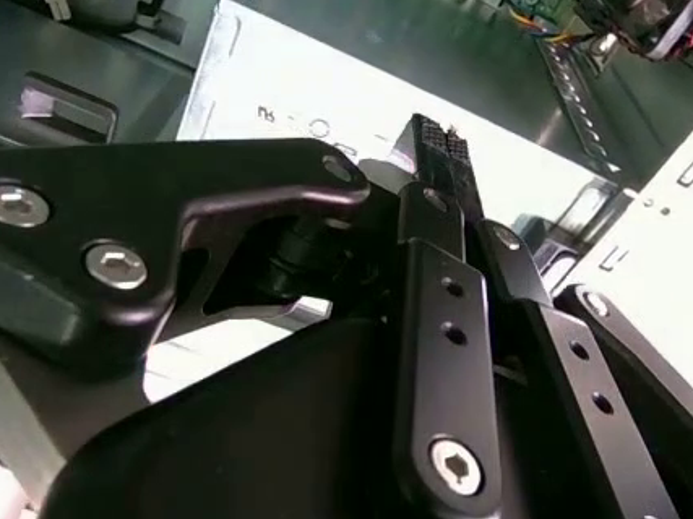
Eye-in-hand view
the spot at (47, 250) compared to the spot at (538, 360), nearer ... the spot at (47, 250)
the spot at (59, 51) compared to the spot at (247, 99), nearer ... the spot at (247, 99)
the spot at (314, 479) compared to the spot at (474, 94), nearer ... the spot at (314, 479)
